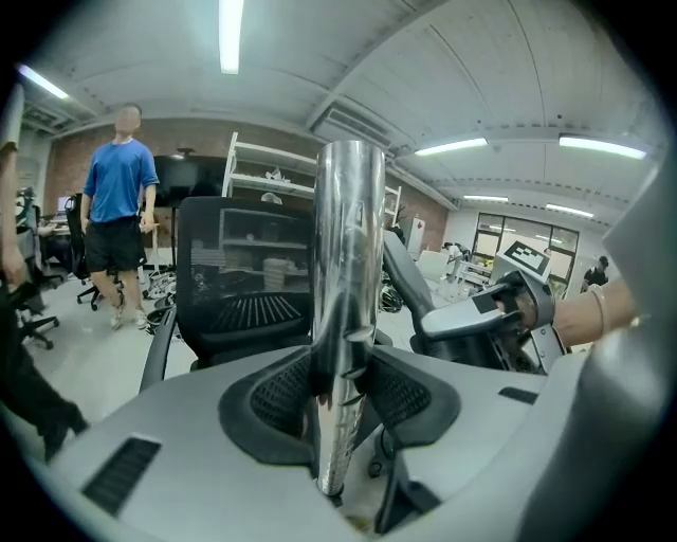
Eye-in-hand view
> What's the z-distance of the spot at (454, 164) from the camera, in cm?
About 307.4 centimeters.
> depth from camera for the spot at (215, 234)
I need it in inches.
Maybe 17.4 inches.
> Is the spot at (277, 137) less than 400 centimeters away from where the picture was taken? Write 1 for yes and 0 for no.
1
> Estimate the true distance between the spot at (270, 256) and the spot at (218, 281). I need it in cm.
Roughly 19.7 centimeters in a straight line.
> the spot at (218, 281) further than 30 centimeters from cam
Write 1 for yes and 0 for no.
1
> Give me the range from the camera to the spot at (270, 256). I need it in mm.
About 562 millimeters from the camera.
